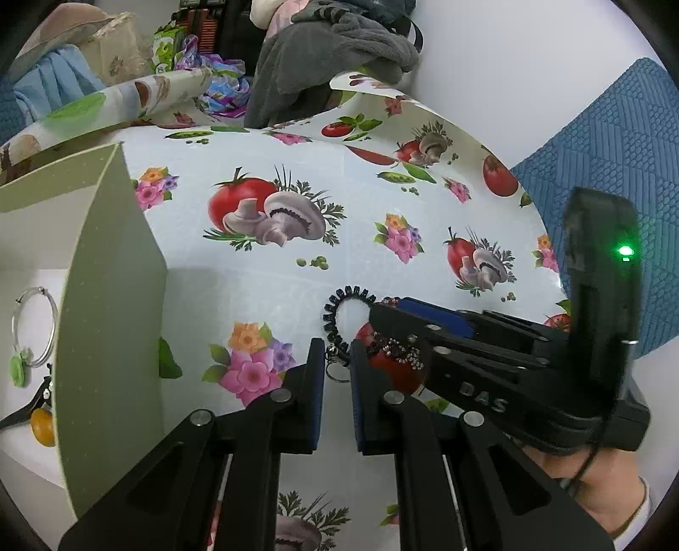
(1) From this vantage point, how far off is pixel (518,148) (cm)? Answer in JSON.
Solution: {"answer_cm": 37.9}
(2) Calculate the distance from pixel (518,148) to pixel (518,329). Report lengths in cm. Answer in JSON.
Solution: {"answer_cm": 45.2}
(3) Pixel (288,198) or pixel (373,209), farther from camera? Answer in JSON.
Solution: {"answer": "pixel (373,209)"}
